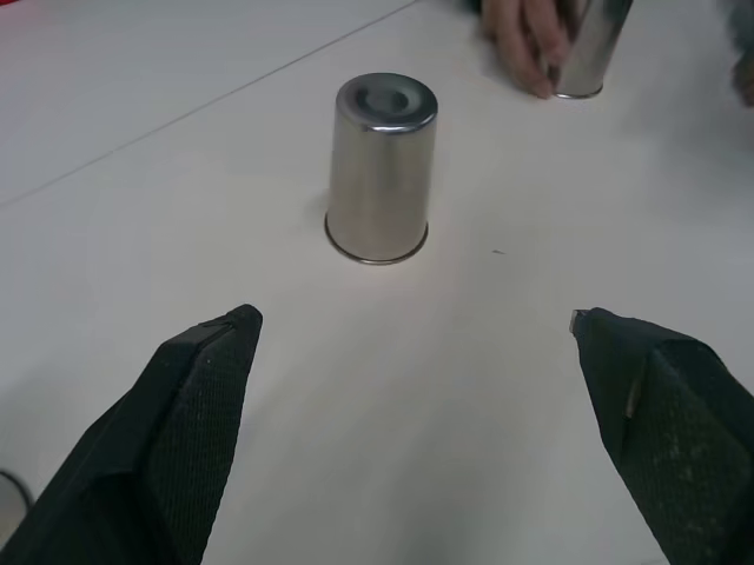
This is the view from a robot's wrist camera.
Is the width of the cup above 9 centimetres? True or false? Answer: False.
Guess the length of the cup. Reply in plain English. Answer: 9.7 centimetres or so.
